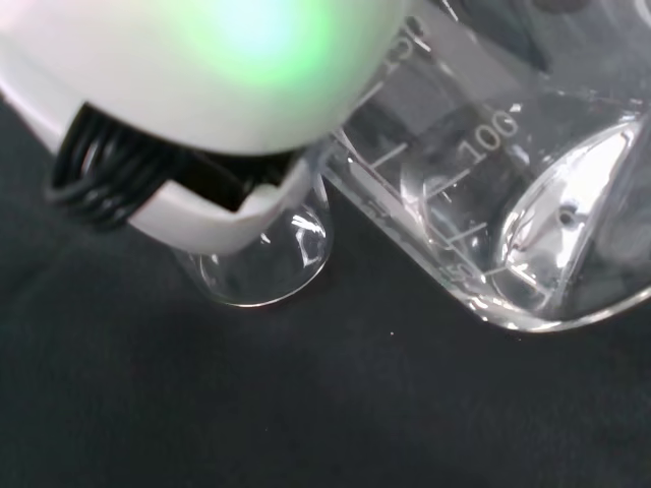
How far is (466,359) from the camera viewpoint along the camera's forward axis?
0.211m

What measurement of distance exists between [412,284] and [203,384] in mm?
85

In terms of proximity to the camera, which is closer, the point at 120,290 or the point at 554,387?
the point at 554,387

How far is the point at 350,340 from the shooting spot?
0.225 m

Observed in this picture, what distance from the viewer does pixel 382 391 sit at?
21.1cm

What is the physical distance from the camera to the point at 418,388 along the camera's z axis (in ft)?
0.686

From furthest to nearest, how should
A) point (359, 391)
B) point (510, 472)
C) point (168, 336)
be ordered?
point (168, 336)
point (359, 391)
point (510, 472)

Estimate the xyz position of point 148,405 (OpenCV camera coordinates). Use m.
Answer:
(-0.066, 0.059, 0.228)

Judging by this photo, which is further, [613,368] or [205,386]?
[205,386]

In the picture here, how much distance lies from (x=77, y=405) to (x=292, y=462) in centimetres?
8.8

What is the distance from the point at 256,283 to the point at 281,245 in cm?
1.9

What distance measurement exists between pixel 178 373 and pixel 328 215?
0.087 meters

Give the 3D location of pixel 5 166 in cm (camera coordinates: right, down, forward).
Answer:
(-16.7, -4.1, 32.6)

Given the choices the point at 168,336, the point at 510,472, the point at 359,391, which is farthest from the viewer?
the point at 168,336

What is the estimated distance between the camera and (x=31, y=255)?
11.20 inches

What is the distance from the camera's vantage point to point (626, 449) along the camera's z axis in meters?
0.185

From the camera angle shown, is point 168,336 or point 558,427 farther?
point 168,336

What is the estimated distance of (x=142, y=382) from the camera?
234mm

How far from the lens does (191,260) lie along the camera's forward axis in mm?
262

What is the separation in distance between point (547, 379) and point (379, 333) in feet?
0.189

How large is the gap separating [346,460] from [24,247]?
0.600 feet

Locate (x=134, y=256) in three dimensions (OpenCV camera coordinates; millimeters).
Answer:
(-84, 5, 271)

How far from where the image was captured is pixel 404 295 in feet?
0.758
